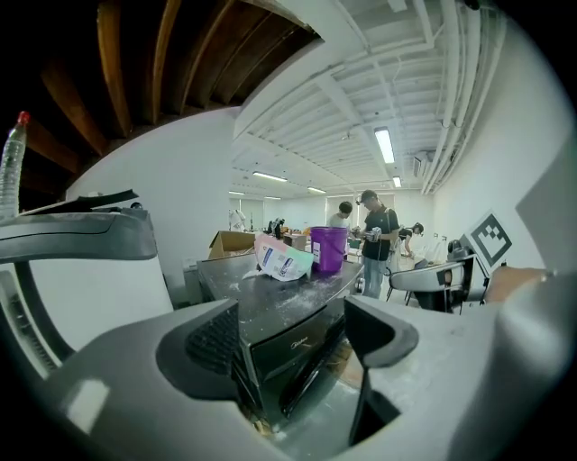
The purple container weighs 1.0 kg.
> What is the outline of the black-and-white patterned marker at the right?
It is a square, turned so that it looks like a diamond.
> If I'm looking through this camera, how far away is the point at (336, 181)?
4.44 m
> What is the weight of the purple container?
1.0 kg
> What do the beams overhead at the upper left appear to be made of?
Wood
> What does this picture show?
A fisheye view past a gripper's dark-tipped jaws shows a black surface holding a purple container, a colourful bag and a cardboard box, with people standing in a white room behind.
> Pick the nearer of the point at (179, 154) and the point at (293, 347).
the point at (293, 347)
